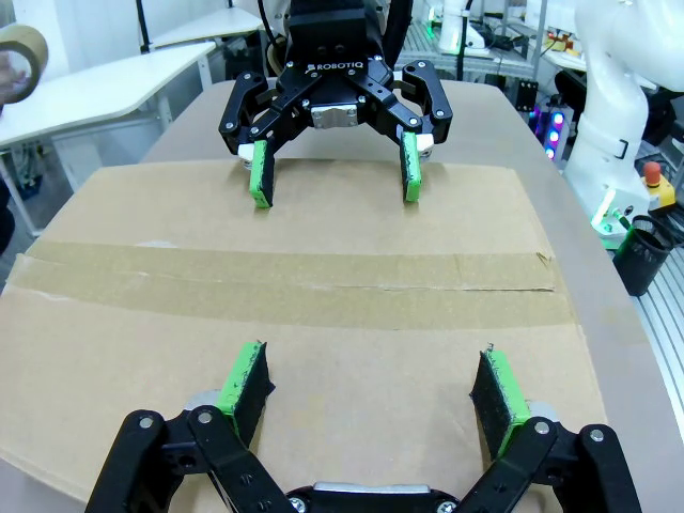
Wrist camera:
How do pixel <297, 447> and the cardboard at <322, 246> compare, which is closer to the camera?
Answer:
Pixel <297, 447>.
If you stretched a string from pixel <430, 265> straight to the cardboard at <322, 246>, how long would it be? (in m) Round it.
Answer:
Roughly 0.06 metres.
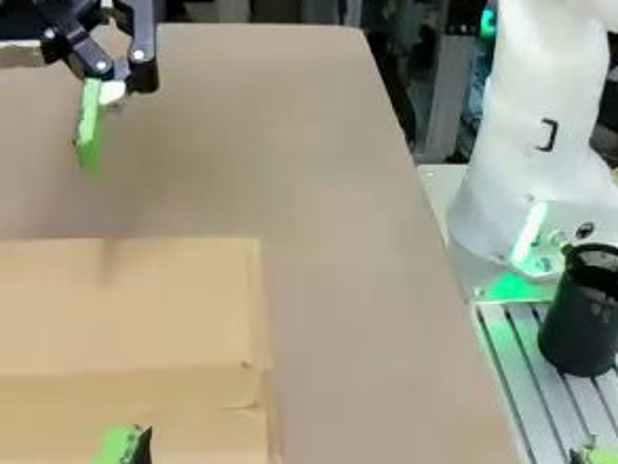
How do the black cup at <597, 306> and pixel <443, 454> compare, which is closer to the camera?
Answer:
Pixel <443, 454>.
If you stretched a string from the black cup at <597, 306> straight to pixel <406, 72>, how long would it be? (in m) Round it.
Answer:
Roughly 1.70 metres.
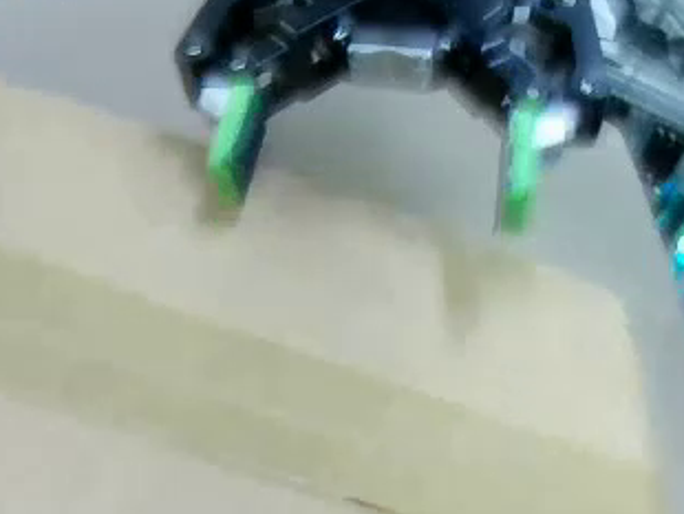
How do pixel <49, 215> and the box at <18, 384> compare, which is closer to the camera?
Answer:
The box at <18, 384>.
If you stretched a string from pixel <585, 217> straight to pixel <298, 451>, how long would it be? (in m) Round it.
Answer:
Roughly 0.47 metres.
